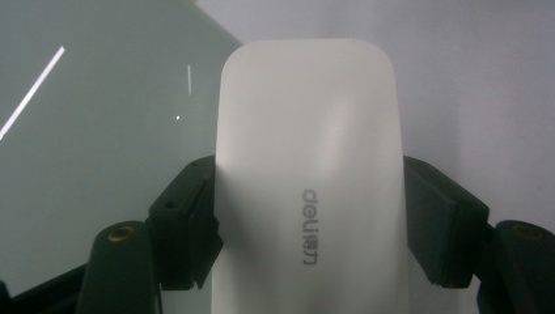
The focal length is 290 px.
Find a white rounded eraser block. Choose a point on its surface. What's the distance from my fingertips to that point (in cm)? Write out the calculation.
Where the fingertips would meet: at (301, 176), depth ≈ 11.4 cm
White rounded eraser block: at (309, 209), depth ≈ 7.9 cm
Forward = object depth − fingertip depth = 7.9 − 11.4 = -3.5 cm
Right of the fingertips ≈ -0.1 cm
Down from the fingertips ≈ 0.7 cm
Straight-line distance = √(forward² + right² + down²) = √((-3.5)² + (-0.1)² + 0.7²) = 3.6 cm
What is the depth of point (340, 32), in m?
0.253
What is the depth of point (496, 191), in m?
0.144
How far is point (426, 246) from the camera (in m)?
0.075
